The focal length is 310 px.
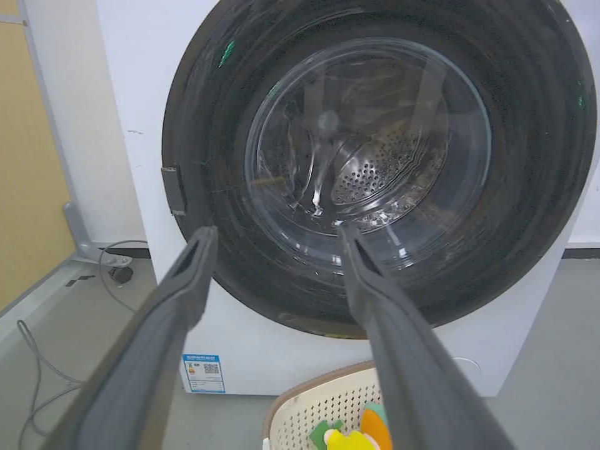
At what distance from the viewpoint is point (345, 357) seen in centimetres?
54.5

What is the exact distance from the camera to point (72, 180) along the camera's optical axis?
948 mm

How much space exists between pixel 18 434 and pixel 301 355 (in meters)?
0.582

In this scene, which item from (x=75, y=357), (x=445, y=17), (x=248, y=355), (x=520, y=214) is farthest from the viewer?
(x=75, y=357)

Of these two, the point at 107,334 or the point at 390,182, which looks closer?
the point at 390,182

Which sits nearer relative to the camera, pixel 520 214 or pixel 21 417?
pixel 520 214

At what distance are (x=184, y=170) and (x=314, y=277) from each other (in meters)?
0.241

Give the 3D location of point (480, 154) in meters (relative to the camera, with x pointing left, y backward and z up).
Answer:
(-0.231, -0.398, 0.091)

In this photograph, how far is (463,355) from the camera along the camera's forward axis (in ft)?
1.782

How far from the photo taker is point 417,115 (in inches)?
15.71

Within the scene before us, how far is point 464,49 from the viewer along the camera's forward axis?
1.032ft

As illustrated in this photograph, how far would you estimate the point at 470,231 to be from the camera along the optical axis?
41.8cm

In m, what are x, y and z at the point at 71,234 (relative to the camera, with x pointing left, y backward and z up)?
(0.759, -0.962, -0.031)

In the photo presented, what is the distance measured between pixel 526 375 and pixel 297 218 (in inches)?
25.17

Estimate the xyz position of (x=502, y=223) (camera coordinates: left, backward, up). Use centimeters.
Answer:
(-25.7, -39.7, 0.2)

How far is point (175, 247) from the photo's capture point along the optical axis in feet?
1.450

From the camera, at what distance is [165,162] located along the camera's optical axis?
36.0cm

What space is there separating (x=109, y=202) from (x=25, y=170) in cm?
24.9

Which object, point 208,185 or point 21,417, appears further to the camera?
point 21,417

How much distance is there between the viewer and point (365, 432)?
0.506 m

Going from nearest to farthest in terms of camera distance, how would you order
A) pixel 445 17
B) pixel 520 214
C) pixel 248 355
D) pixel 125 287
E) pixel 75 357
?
pixel 445 17
pixel 520 214
pixel 248 355
pixel 75 357
pixel 125 287

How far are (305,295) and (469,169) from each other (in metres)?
0.286

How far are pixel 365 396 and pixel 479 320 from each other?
0.230 m
